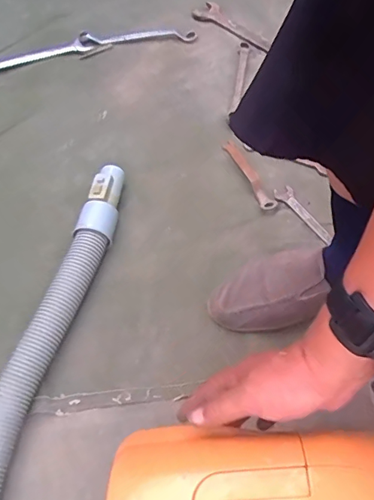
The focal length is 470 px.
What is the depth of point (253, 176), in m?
0.716
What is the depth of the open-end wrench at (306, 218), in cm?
68.2
